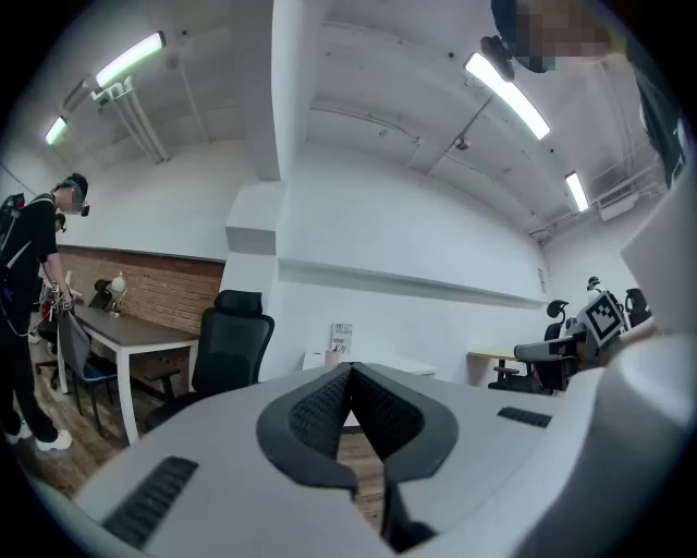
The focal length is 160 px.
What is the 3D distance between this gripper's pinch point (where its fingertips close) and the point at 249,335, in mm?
1078

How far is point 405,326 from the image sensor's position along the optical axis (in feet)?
5.07

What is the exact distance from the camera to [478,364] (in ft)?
5.42

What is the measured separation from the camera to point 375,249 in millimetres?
1496

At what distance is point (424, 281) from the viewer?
166.7 cm

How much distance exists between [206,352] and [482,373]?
290.1 cm

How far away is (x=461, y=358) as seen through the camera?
5.282 ft

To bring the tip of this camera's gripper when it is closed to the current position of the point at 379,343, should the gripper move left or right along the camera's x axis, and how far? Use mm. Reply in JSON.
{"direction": "right", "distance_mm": 270}

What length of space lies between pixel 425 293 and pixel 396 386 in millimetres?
1820

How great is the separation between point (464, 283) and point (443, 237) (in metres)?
0.61

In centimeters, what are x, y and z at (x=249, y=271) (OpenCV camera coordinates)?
(-77.0, -5.5, 116.3)

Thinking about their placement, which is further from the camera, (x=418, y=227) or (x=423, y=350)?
(x=418, y=227)

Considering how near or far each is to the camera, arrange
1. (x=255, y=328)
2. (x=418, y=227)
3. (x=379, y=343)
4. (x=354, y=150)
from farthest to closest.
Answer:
(x=354, y=150) → (x=418, y=227) → (x=379, y=343) → (x=255, y=328)

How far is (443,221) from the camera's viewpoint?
73.69 inches

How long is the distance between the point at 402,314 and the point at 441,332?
54.7 cm

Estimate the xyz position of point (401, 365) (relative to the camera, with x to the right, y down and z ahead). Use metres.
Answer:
(0.351, 0.586, 1.007)

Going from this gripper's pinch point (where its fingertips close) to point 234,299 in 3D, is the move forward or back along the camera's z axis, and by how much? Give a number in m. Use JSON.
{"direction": "forward", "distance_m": 0.868}

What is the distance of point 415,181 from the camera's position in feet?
6.46

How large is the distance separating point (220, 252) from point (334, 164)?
1.55m

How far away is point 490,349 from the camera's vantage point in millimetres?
1715

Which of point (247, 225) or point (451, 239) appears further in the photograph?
point (451, 239)

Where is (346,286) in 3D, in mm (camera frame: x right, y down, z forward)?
(-22, 66, 1514)

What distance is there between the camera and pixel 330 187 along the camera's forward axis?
5.190 feet

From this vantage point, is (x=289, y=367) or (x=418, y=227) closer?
(x=289, y=367)

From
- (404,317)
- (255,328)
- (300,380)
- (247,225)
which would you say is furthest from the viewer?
(404,317)

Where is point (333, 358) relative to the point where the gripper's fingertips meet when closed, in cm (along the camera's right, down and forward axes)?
(-9.2, 37.6, 72.9)

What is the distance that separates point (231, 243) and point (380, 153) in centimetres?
209.3
